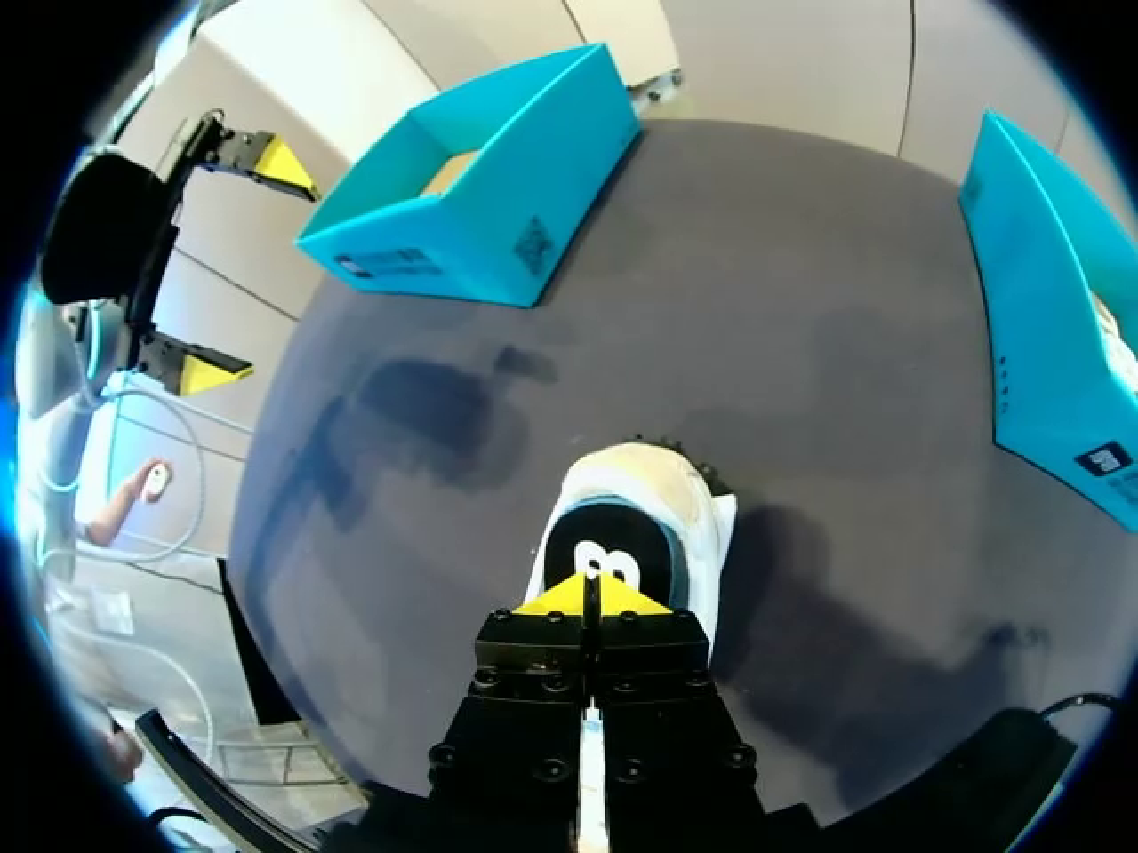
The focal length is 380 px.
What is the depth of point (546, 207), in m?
0.279
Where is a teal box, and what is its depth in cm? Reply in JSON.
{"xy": [552, 123], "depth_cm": 23.6}
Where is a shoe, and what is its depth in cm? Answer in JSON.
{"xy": [637, 516], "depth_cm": 13.8}
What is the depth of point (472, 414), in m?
0.312
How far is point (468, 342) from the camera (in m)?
0.338
